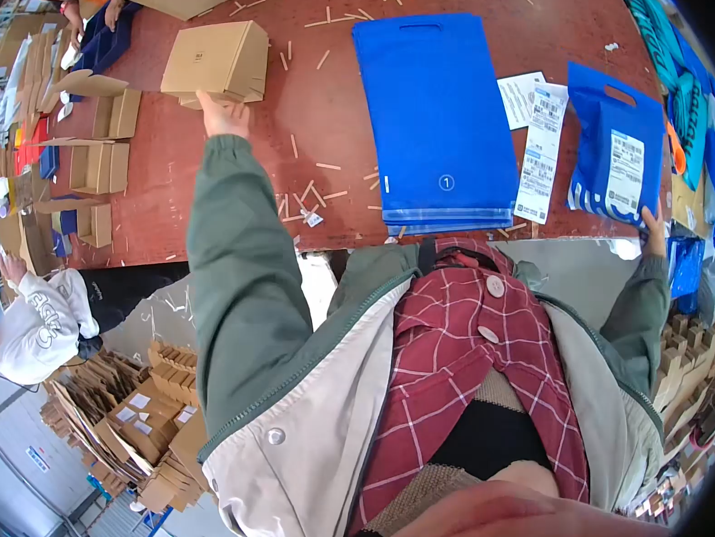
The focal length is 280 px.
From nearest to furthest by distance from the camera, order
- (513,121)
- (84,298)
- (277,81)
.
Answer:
(513,121)
(277,81)
(84,298)

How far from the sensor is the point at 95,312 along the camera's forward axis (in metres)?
0.686

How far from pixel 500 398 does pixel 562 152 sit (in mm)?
514

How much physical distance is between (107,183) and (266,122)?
1.836 feet

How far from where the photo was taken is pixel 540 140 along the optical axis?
42.2 cm

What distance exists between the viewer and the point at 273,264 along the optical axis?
31.1cm

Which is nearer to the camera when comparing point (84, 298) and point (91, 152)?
point (91, 152)

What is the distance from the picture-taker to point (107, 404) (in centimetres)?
183.3

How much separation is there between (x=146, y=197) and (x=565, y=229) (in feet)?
3.507

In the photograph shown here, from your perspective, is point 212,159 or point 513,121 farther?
point 513,121

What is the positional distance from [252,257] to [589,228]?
0.654m

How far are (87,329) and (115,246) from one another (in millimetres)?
354

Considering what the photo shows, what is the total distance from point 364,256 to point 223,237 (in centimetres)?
25.9

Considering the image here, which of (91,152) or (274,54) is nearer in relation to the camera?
(274,54)

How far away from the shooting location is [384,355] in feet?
0.649

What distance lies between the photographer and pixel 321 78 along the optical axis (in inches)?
17.97

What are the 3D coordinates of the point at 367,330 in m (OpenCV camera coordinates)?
(0.008, 0.046, 0.203)

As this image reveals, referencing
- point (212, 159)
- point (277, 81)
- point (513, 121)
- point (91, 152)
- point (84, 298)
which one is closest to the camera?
point (212, 159)

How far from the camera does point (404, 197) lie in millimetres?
500

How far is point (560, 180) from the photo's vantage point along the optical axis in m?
0.436

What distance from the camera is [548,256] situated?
125.2 cm

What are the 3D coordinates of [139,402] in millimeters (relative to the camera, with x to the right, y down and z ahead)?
(-2141, 1374, 1912)

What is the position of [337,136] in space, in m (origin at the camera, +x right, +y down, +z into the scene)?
(-0.035, -0.252, 0.489)
